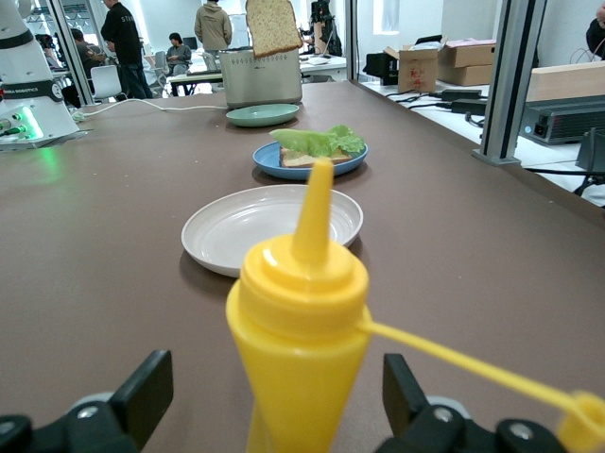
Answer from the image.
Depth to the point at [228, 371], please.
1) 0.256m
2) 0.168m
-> 1)
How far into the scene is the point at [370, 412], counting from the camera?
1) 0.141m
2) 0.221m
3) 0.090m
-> 2)
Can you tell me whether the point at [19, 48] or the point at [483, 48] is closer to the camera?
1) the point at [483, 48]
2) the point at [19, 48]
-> 2)
